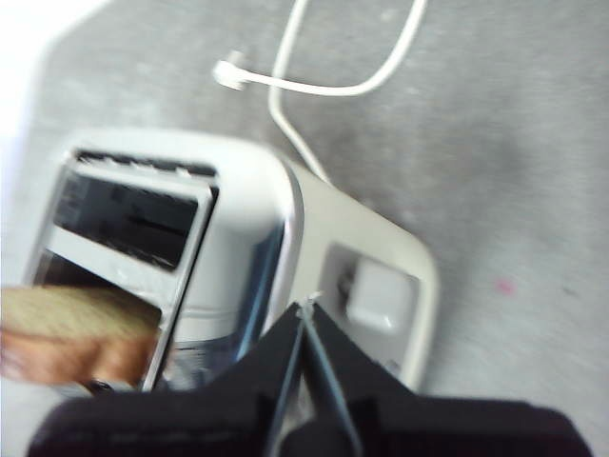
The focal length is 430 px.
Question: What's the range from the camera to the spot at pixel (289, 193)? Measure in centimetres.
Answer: About 17.3 cm.

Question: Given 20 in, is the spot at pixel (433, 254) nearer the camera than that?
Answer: Yes

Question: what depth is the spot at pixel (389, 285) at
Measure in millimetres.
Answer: Estimated at 188 mm.

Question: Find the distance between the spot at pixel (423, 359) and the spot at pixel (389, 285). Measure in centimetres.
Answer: Looks like 13.9 cm.

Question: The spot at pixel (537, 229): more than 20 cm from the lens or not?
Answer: Yes

